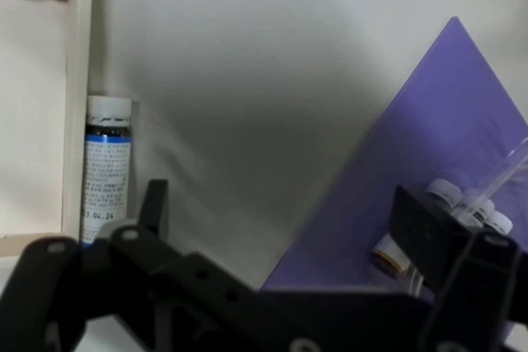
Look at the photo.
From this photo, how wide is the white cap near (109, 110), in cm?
~1.5 cm
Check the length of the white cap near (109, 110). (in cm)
~2.1 cm
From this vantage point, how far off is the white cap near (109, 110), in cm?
~20.2 cm
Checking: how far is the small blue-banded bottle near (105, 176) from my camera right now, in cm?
~20.6 cm
